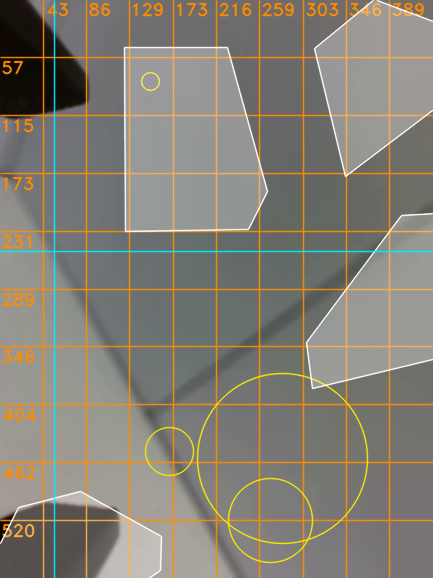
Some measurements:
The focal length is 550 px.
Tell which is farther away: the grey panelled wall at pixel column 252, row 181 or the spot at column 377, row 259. the grey panelled wall at pixel column 252, row 181
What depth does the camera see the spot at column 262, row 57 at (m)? about 0.553 m
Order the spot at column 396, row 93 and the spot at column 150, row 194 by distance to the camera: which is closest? the spot at column 396, row 93
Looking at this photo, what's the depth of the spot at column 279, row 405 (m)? about 0.622 m
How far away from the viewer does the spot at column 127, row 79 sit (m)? about 0.694 m
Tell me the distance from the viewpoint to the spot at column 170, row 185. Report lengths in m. about 0.674 m
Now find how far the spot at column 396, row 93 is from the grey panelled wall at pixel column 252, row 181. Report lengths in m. about 0.175 m
